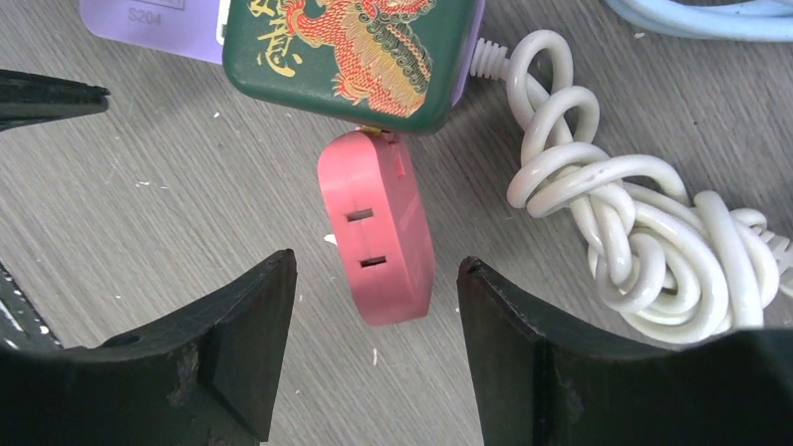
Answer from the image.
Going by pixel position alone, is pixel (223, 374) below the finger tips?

Yep.

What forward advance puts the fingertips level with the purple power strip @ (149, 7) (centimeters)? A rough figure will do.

9

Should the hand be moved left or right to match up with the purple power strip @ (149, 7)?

left

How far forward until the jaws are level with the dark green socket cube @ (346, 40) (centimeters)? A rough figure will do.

1

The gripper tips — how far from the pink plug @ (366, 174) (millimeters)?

50

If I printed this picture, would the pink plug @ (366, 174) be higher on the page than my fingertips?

Yep.

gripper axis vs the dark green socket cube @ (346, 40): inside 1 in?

Nope.

